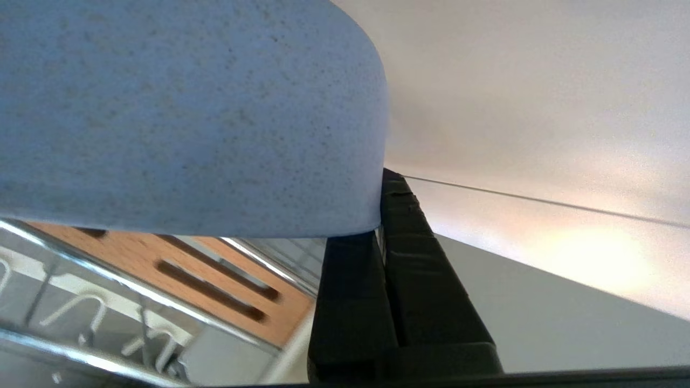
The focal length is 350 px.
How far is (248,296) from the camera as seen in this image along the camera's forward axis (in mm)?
246

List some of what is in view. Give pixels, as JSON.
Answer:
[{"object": "pale-blue bowl", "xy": [183, 113]}]

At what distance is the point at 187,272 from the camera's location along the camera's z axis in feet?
0.734

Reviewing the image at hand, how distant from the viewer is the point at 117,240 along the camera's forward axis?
20.5 cm

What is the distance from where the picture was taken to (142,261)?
0.692 feet

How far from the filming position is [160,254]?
21.6cm
